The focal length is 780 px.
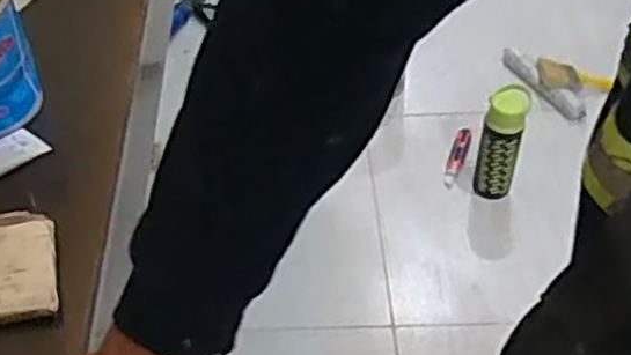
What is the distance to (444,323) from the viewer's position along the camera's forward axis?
1.570 metres

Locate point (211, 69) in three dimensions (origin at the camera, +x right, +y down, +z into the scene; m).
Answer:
(-0.049, -0.050, 0.358)

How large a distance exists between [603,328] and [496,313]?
127.9 cm

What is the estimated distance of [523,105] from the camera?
1.641 m

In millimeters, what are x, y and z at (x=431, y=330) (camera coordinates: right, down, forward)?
(225, 299, 1559)

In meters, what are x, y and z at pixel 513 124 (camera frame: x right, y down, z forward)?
(0.409, -0.112, 1.649)

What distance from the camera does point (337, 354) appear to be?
1.522 metres

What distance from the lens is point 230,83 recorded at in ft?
1.137

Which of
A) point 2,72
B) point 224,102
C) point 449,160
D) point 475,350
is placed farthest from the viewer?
point 449,160

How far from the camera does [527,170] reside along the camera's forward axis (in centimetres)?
183.9

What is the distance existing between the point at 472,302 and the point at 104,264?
42.92 inches

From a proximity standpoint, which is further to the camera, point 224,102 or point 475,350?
point 475,350

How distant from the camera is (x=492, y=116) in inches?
64.71

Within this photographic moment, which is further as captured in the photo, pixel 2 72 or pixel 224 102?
pixel 2 72

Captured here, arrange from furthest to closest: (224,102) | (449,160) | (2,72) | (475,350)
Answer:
1. (449,160)
2. (475,350)
3. (2,72)
4. (224,102)

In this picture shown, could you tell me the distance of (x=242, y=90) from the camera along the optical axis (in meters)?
0.343

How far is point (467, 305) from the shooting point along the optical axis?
1.593 metres

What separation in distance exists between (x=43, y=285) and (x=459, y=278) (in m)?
1.169

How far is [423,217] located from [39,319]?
1344 mm

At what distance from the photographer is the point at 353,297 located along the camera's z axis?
5.235 feet

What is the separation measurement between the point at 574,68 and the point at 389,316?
0.810 meters

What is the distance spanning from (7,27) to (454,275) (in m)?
1.168
